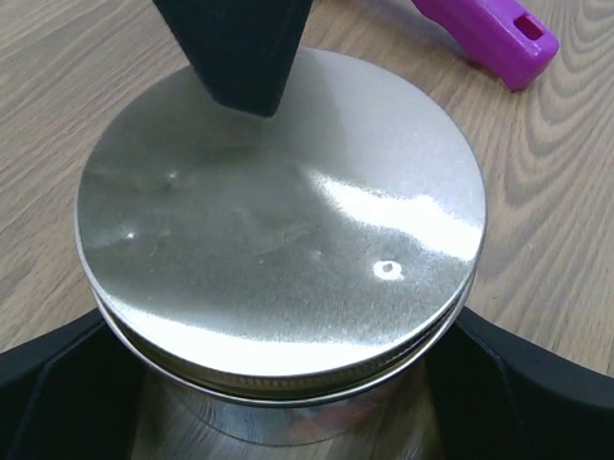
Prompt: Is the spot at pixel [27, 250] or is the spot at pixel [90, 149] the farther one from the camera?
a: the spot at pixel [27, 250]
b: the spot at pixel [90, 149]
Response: b

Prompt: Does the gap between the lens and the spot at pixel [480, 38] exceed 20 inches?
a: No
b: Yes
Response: a

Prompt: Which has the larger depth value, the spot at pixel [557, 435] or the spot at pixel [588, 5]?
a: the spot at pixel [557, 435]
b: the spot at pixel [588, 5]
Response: b

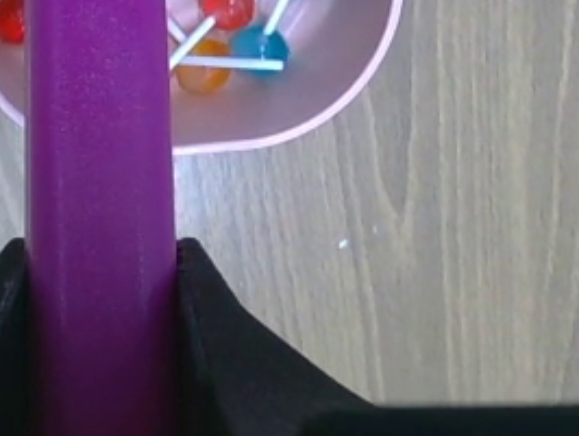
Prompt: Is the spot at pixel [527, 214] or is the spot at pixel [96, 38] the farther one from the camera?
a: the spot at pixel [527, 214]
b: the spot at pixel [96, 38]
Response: a

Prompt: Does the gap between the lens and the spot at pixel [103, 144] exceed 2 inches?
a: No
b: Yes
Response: b

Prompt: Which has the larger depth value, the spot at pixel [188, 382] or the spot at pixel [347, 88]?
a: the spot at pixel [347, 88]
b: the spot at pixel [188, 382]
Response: a

